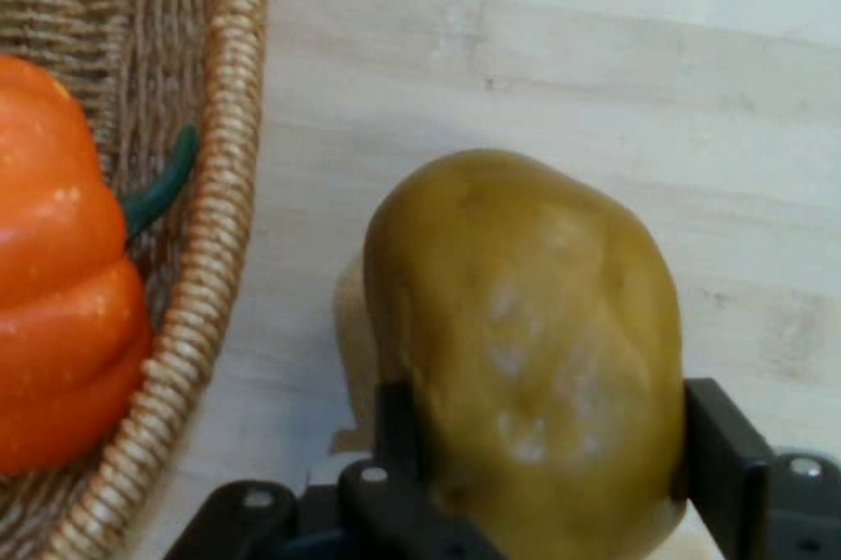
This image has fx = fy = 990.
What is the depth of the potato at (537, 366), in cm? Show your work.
Real size ≈ 4.7 cm
Edge pixels: (410, 385), (680, 345)
Size in pixels = √((680 − 410)² + (385 − 345)²) = 273 px
Depth = focal length × real size / size in pixels = 990 × 4.7 / 273 = 17.0 cm
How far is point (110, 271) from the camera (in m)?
0.18
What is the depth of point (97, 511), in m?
0.17
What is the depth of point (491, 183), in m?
0.18
